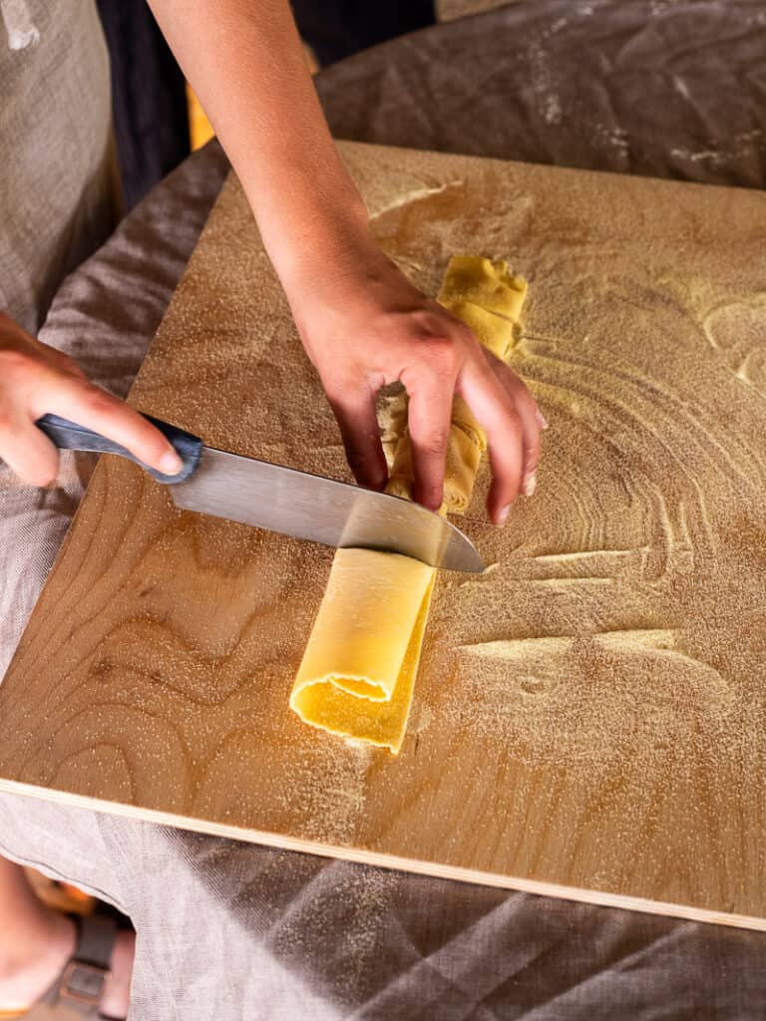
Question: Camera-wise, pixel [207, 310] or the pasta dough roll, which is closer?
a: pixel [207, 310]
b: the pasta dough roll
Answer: b: the pasta dough roll

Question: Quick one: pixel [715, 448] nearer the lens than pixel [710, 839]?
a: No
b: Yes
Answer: a: No

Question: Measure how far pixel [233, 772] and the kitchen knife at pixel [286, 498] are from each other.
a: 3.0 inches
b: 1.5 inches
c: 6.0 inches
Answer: c: 6.0 inches

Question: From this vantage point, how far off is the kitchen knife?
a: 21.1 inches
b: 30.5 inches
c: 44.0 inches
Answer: b: 30.5 inches

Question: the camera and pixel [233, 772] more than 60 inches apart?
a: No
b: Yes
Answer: a: No

